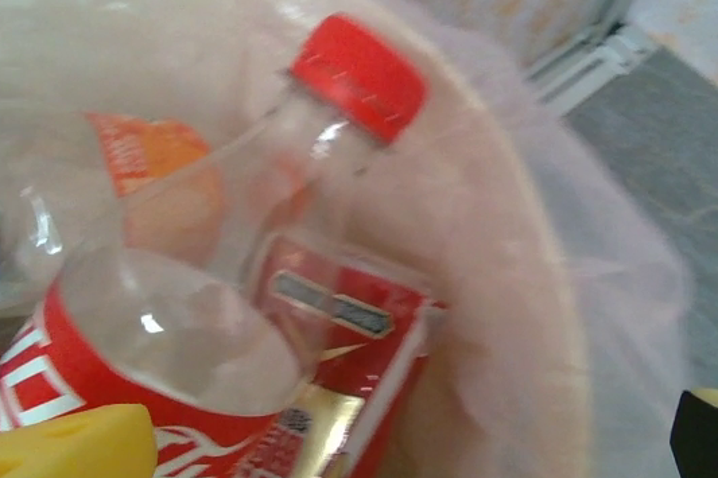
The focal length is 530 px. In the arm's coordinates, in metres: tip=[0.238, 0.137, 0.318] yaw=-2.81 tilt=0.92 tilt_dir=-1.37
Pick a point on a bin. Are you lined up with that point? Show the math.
Bin: at (526, 303)
Where the gripper would land, going straight down: (375, 445)
Gap right in the picture ≈ 0.032 m
Gap up in the picture ≈ 0.029 m
Picture right, in the arm's axes = (cos(yaw), sin(yaw)) = (cos(-2.81), sin(-2.81)) = (-0.946, -0.326)
Picture up, in the arm's axes = (-sin(yaw), cos(yaw)) = (0.326, -0.946)
Move = gap right · picture right + gap up · picture up = 0.032 · (-0.946, -0.326) + 0.029 · (0.326, -0.946) = (-0.021, -0.038) m
Goal = tip + move = (0.238, 0.137) + (-0.021, -0.038) = (0.217, 0.099) m
Length of the move = √((-0.021)² + (-0.038)²) = 0.043 m
Lined up (within 0.02 m)? 0.043 ≥ 0.02, so no
